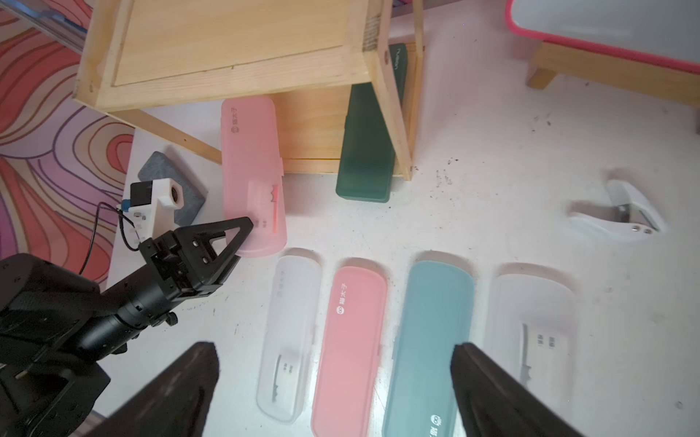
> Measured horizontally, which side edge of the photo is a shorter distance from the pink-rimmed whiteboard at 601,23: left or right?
Right.
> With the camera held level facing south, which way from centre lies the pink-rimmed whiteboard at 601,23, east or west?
West.
